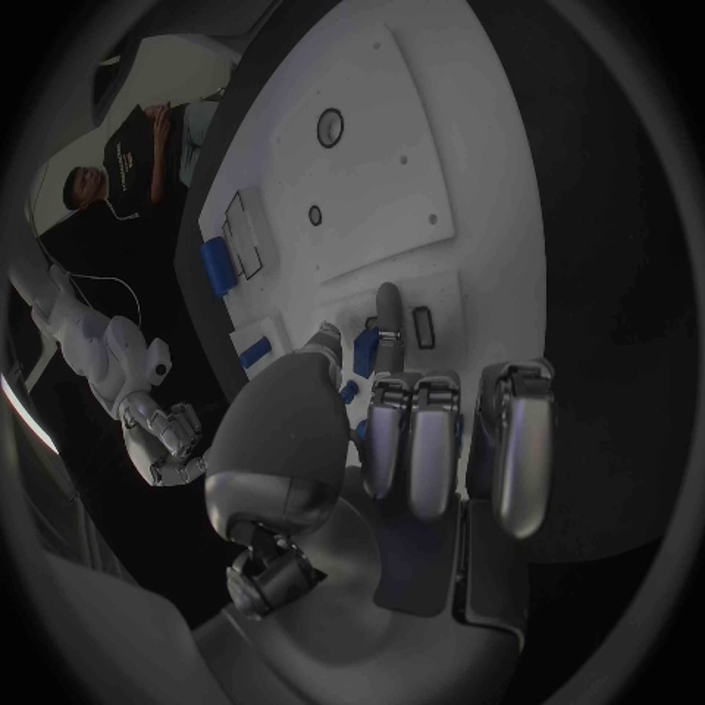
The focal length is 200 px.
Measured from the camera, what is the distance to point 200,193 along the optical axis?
0.224 m

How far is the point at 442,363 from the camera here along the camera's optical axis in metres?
0.128

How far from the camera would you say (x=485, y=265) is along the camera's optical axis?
0.316ft

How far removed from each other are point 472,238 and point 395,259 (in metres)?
0.050

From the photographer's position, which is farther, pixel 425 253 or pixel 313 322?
pixel 313 322

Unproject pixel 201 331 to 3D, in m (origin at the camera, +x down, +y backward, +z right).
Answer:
(-0.049, -0.466, -0.432)

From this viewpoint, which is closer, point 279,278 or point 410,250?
point 410,250

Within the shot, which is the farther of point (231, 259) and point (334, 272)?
point (231, 259)

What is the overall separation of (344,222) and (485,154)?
0.304 feet

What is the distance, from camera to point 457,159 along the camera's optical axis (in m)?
0.080

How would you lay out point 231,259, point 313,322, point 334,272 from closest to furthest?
point 334,272 → point 313,322 → point 231,259

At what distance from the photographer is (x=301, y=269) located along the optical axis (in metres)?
0.170

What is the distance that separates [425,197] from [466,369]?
9.4 cm

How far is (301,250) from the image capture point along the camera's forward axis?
0.162 m

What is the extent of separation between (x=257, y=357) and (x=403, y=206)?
7.67 inches

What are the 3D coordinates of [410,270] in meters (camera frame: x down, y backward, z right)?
(-0.043, -0.123, 0.036)

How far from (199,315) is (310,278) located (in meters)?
0.455

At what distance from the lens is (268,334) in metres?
0.222

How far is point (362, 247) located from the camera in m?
0.125

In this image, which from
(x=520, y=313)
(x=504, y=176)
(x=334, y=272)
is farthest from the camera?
(x=334, y=272)

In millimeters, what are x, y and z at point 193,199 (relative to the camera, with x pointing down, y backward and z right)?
(-220, -244, -288)

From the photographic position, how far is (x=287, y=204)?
0.490 feet

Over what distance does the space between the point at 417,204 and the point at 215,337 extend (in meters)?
0.482
